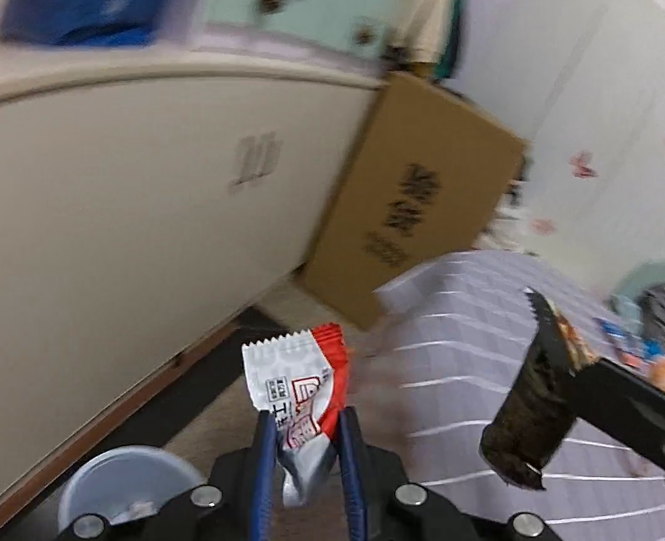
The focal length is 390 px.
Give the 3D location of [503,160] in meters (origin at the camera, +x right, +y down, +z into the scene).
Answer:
(0.472, -0.315, 0.969)

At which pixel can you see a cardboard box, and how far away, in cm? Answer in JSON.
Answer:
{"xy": [408, 200], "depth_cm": 113.1}

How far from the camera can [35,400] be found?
0.48 meters

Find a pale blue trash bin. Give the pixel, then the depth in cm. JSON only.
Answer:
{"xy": [124, 485], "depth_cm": 53.0}

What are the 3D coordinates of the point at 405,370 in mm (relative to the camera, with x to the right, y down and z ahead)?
(50, 66, 251)

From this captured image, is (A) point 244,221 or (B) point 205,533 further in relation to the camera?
(A) point 244,221

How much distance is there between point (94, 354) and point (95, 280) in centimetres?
17.1

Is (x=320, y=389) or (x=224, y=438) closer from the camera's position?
(x=320, y=389)

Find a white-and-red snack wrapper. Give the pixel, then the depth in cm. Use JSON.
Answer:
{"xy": [298, 388], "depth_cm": 13.2}

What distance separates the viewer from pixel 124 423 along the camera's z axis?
2.517 ft

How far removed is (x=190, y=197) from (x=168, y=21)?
1.103 feet

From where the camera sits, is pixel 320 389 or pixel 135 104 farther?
pixel 135 104

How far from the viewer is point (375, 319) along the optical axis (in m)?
1.33

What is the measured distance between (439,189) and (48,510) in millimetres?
1284

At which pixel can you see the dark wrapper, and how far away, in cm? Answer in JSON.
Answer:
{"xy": [530, 407], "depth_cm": 12.2}

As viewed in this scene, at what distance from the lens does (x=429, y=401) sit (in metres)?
0.23

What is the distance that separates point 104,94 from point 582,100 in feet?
5.68

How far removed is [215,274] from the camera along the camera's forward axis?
2.856 ft

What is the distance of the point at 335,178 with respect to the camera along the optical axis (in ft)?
3.89

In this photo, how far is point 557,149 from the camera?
143.9 centimetres

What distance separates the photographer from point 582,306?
0.47 metres
